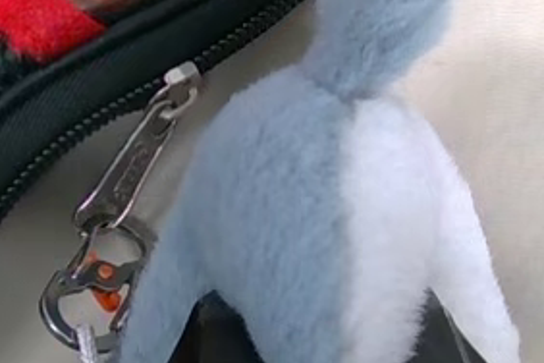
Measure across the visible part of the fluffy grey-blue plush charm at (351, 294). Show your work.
Real size: about 4.8 cm
Opposite edges: (162, 223), (519, 358)
Size in the image = sqrt((519 - 162)^2 + (358 - 223)^2) = 382 px
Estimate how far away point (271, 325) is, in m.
0.07
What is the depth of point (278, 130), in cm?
7.7
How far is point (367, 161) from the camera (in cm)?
7.3
